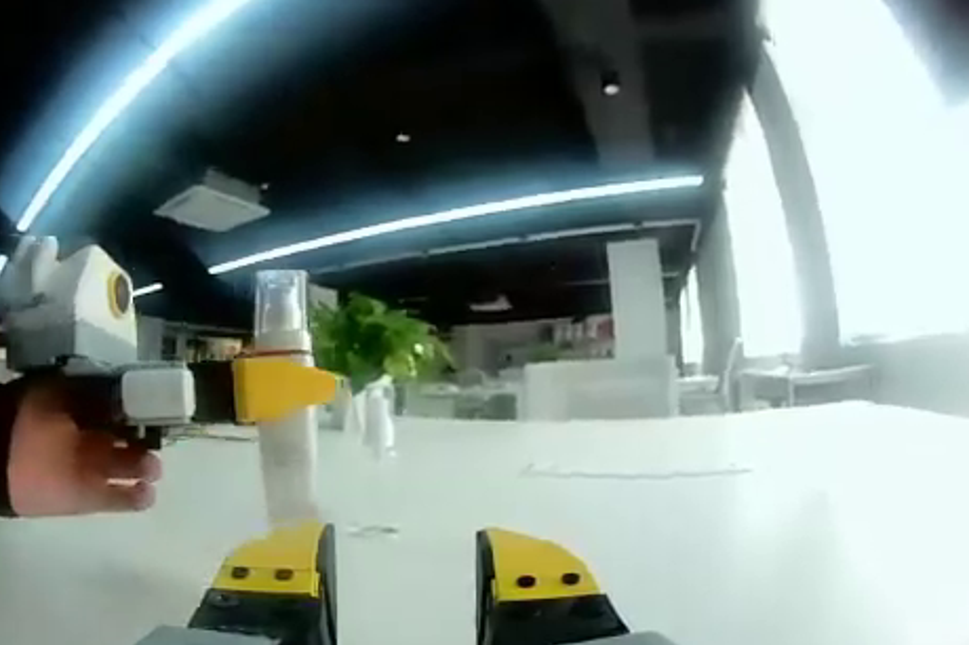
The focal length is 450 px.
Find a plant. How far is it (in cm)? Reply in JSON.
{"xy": [367, 340], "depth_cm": 94.9}
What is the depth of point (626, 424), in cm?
93.6
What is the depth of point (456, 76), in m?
2.55
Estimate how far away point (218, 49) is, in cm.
213.5
